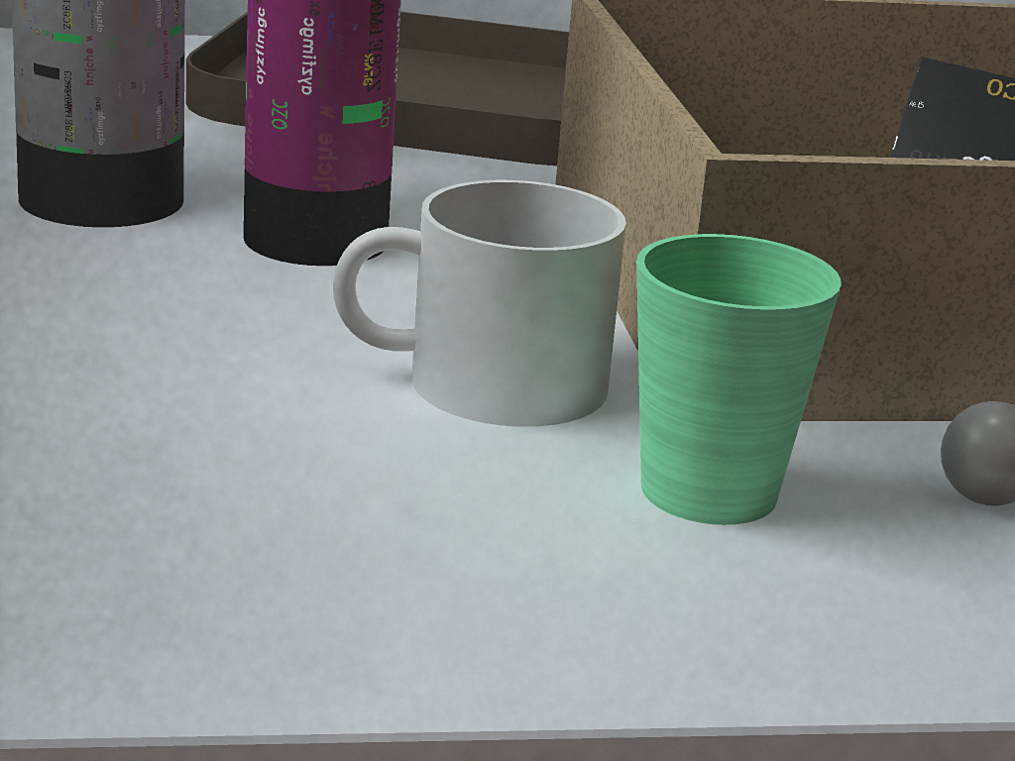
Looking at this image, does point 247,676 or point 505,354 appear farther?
point 505,354

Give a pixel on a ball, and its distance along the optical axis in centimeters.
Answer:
(981,453), 76.9 centimeters

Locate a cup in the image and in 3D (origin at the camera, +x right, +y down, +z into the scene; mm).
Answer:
(726, 370), at (82, -4, 723)

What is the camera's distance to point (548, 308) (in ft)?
2.643

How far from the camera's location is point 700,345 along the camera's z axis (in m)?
0.721

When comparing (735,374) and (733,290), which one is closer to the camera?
(735,374)

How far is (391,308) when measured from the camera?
3.070ft

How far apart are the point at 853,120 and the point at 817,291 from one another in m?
0.380

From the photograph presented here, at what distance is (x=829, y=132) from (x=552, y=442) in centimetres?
38.1

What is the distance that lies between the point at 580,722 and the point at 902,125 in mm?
438

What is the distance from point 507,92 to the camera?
1283 mm

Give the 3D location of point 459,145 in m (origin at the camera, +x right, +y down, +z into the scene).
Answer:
(-0.029, -0.142, 1.162)

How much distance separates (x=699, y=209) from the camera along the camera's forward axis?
31.71 inches

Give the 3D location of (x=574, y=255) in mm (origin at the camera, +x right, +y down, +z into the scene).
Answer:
(28, -52, 800)

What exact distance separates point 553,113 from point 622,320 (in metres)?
0.338

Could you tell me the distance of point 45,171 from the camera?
999 millimetres

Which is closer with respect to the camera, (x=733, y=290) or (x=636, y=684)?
(x=636, y=684)

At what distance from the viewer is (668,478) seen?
0.757 metres

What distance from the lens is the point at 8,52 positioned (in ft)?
4.242
